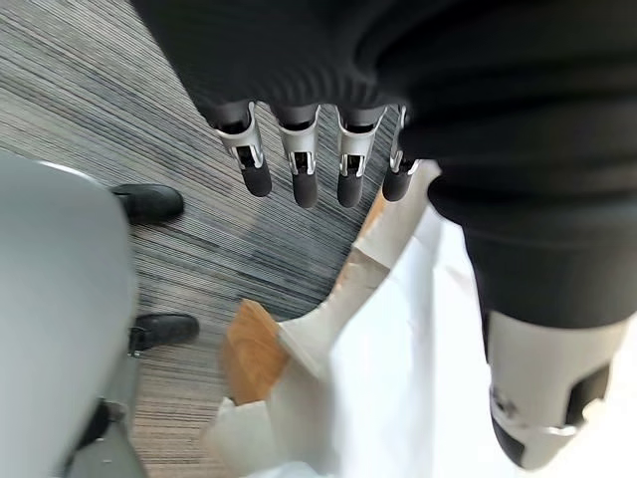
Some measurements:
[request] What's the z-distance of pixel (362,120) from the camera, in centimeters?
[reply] About 13.1 centimeters
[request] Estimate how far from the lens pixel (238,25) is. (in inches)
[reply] About 2.2 inches
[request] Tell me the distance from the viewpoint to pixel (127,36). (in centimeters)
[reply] About 48.0 centimeters
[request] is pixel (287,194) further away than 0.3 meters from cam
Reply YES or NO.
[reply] YES
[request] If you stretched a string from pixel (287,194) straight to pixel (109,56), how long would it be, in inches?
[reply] About 14.0 inches
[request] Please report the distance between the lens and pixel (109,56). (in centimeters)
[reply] About 47.7 centimeters
